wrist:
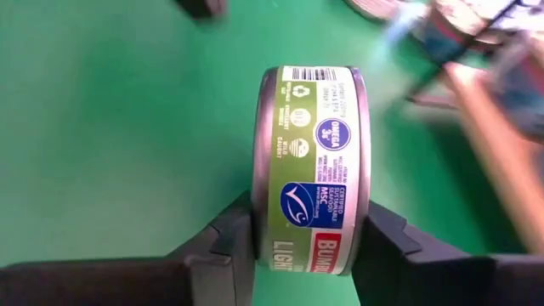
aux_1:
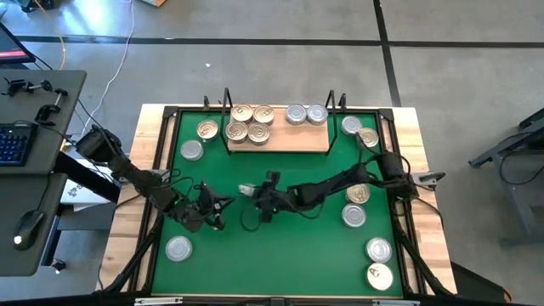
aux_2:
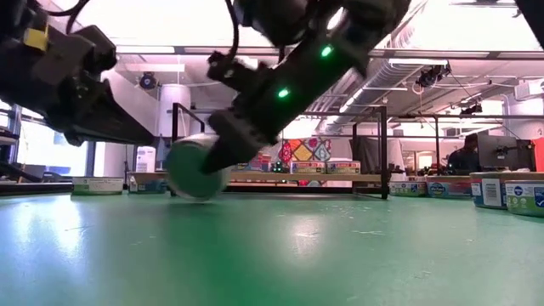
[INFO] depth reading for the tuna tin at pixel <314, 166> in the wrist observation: 3 inches
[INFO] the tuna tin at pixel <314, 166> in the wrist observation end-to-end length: 3 inches
